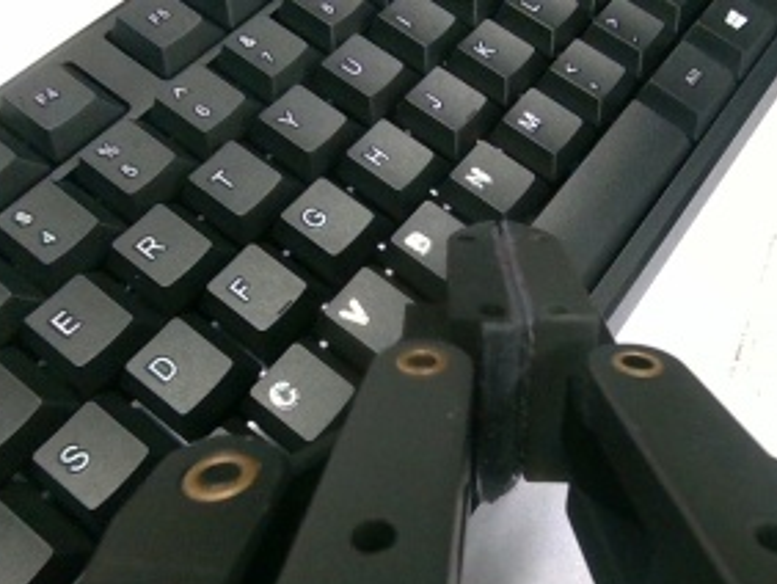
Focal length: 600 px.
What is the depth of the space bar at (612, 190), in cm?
12.8
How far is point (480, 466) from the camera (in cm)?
9.0
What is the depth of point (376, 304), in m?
0.11
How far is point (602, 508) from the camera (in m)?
0.08
